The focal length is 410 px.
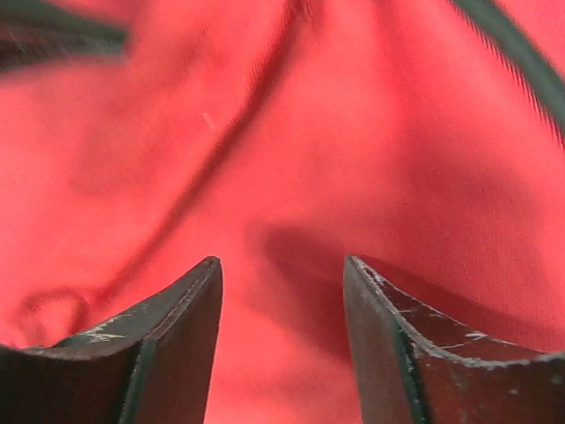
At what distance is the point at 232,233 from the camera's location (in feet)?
0.573

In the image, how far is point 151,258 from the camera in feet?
0.654

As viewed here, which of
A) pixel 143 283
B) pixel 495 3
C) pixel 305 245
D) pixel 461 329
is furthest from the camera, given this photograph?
pixel 143 283

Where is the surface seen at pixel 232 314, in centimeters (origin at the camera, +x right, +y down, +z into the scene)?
(-2.2, 4.5, 17.9)

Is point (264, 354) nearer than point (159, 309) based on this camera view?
No

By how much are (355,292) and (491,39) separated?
0.281 feet

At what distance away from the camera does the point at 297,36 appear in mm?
148

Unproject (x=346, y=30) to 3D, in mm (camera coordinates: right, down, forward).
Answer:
(22, -63, 141)

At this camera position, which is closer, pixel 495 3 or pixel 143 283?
pixel 495 3

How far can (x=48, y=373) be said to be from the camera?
0.148ft

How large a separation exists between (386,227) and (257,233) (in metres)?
0.052

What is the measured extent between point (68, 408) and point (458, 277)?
4.84 inches

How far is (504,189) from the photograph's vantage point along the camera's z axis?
0.405ft

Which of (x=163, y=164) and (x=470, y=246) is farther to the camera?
(x=163, y=164)

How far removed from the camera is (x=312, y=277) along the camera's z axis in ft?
0.530

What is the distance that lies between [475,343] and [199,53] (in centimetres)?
13.9

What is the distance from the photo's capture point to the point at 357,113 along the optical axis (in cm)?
14.4

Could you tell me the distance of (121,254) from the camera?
0.202 m

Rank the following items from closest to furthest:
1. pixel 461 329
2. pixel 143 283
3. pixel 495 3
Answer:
pixel 461 329 → pixel 495 3 → pixel 143 283

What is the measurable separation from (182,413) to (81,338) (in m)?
0.033

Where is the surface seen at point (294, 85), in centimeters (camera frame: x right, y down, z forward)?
(0.5, -4.6, 15.0)

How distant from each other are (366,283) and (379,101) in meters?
0.065

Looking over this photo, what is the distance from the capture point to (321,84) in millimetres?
147
